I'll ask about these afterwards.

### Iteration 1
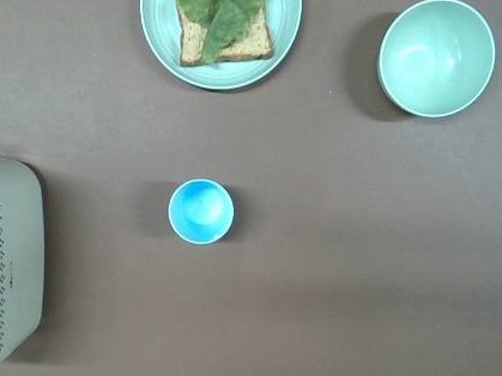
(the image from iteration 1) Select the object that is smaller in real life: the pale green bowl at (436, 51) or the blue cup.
blue cup
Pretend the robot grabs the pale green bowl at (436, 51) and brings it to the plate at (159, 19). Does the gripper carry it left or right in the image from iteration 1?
left

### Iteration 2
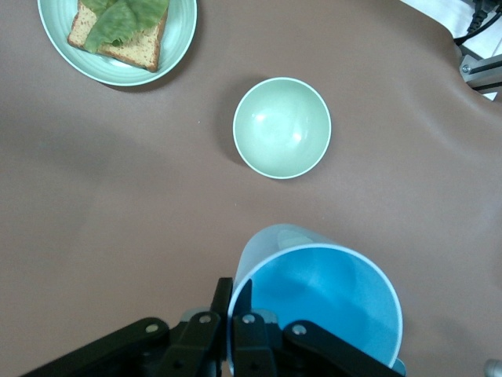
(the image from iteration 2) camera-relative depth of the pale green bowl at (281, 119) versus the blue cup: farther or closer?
farther
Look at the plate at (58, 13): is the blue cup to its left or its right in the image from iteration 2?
right
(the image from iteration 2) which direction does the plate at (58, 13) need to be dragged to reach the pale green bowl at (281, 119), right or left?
right
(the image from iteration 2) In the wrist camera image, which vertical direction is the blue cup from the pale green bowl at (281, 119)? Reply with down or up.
down
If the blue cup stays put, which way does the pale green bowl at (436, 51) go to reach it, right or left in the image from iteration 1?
left
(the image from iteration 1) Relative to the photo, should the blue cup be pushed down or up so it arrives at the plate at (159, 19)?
up
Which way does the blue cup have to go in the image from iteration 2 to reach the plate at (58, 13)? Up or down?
up
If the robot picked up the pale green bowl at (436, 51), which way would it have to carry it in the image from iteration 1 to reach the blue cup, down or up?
down
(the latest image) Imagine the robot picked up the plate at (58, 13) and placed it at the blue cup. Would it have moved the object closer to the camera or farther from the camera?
closer
